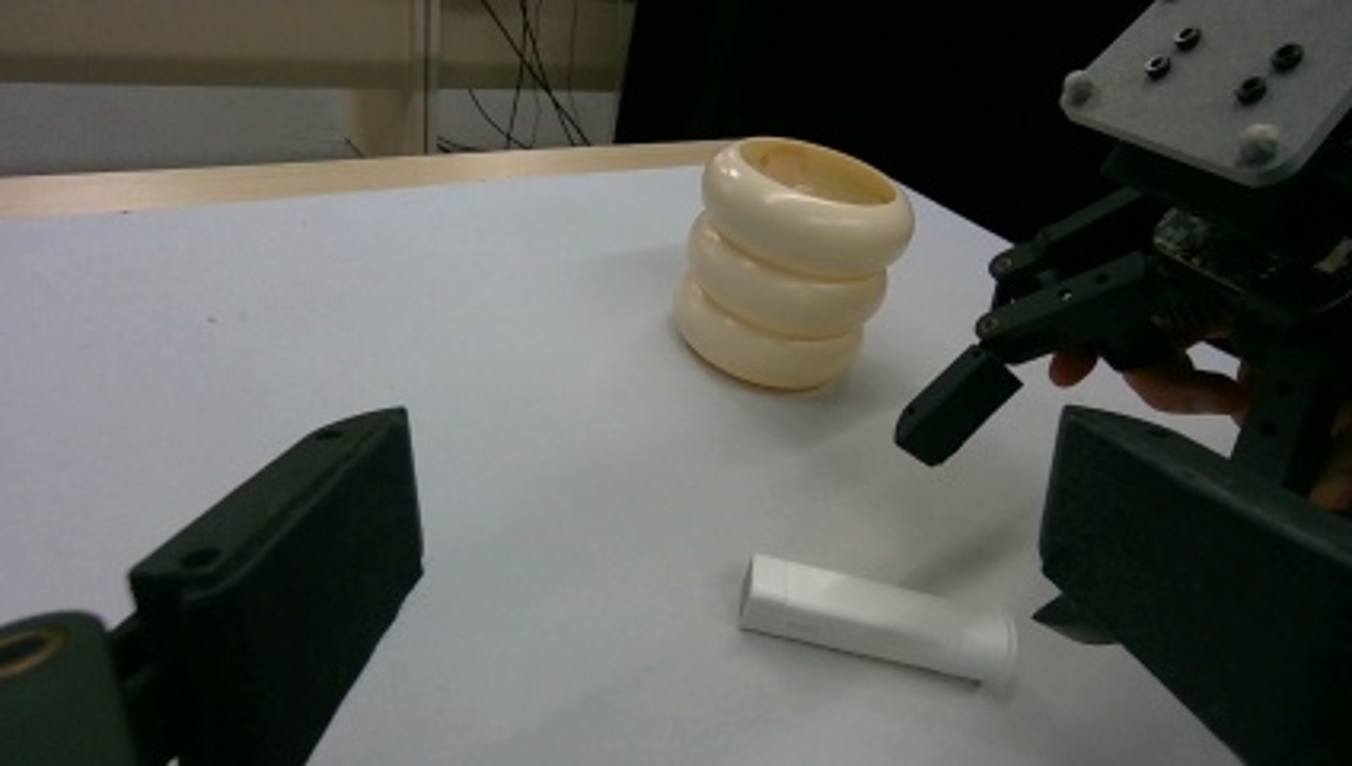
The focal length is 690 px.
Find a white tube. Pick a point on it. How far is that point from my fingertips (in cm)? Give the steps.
Where the fingertips would meet: pixel (735, 429), depth ≈ 11.4 cm
White tube: pixel (808, 604), depth ≈ 22.8 cm
Ahead = object depth - fingertip depth = 22.8 - 11.4 = 11.4 cm
Right of the fingertips ≈ 3.4 cm
Down from the fingertips ≈ 6.6 cm
Distance = √(ahead² + right² + down²) = √(11.4² + 3.4² + 6.6²) = 13.6 cm
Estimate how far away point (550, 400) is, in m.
0.31
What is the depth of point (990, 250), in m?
0.59
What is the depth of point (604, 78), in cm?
184.9
